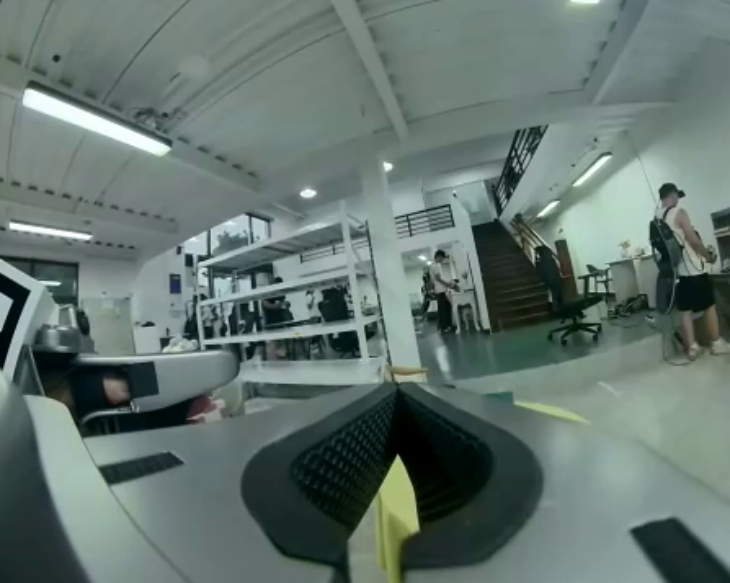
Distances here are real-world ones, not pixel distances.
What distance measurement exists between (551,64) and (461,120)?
0.935 m

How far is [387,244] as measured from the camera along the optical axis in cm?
219.3

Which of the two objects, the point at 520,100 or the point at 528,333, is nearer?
the point at 520,100

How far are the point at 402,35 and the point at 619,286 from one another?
391.1 cm

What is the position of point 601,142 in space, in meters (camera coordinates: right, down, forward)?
(3.215, -1.992, 2.018)

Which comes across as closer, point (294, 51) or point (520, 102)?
point (294, 51)

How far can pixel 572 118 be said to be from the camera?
57.31 inches

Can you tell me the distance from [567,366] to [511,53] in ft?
8.431

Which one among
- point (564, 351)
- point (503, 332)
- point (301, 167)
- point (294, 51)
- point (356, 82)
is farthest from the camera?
point (503, 332)

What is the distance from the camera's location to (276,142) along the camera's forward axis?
6.706 ft

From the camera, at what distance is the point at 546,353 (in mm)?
1957

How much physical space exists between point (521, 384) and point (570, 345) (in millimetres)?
753

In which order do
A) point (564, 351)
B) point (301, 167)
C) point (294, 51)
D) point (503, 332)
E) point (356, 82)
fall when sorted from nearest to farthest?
1. point (294, 51)
2. point (356, 82)
3. point (564, 351)
4. point (301, 167)
5. point (503, 332)

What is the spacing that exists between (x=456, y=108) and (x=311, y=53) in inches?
53.20

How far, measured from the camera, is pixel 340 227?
1.971m

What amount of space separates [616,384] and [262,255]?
11.445 ft

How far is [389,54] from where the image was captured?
3.920 feet

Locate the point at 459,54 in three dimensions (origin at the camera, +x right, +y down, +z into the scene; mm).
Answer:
(608, -1660, 1160)

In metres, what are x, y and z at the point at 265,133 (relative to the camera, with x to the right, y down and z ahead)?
(-0.940, -1.373, 1.884)

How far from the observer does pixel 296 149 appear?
2.201 metres

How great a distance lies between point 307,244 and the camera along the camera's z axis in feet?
7.617

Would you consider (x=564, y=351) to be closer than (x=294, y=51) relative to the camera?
No

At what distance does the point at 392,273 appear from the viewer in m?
2.191
